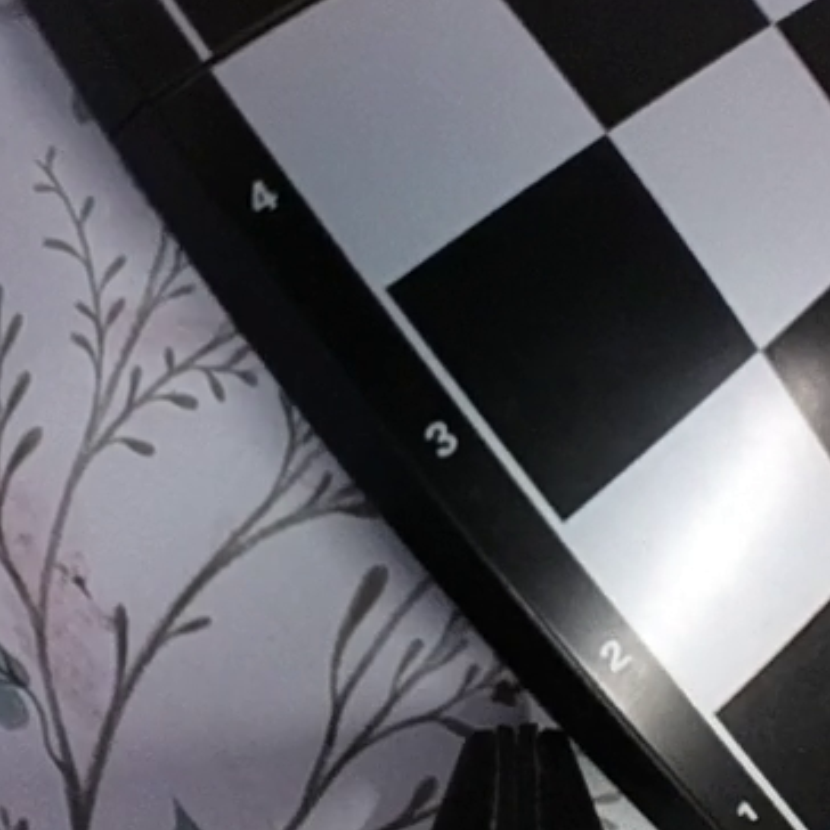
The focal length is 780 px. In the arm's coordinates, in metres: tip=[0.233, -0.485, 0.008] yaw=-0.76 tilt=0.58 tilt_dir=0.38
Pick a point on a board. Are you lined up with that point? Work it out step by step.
Board: pixel (726, 217)
Where the gripper would land: (516, 761)
Error right in the image ≈ 0.029 m
Error up in the image ≈ 0.073 m
Image right, in the arm's axes = (cos(yaw), sin(yaw)) = (cos(-0.76), sin(-0.76)) = (0.725, -0.689)
Image up, in the arm's axes = (-sin(yaw), cos(yaw)) = (0.689, 0.725)
Move = error right * image right + error up * image up = 0.029 * (0.725, -0.689) + 0.073 * (0.689, 0.725) = (0.071, 0.033) m
Target = tip + move = (0.233, -0.485) + (0.071, 0.033) = (0.304, -0.452) m
Distance to move = sqrt(0.071^2 + 0.033^2) = 0.078 m
Lined up (within 0.02 m)? 0.078 >= 0.02, so no
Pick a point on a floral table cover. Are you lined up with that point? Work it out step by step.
Floral table cover: pixel (126, 669)
Where the gripper would land: (516, 761)
Error right in the image ≈ -0.050 m
Error up in the image ≈ 0.013 m
Image right, in the arm's axes = (cos(yaw), sin(yaw)) = (cos(-0.76), sin(-0.76)) = (0.725, -0.689)
Image up, in the arm's axes = (-sin(yaw), cos(yaw)) = (0.689, 0.725)
Move = error right * image right + error up * image up = -0.050 * (0.725, -0.689) + 0.013 * (0.689, 0.725) = (-0.027, 0.044) m
Target = tip + move = (0.233, -0.485) + (-0.027, 0.044) = (0.206, -0.441) m
Distance to move = sqrt((-0.027)^2 + 0.044^2) = 0.052 m
Lined up (within 0.02 m)? 0.052 >= 0.02, so no
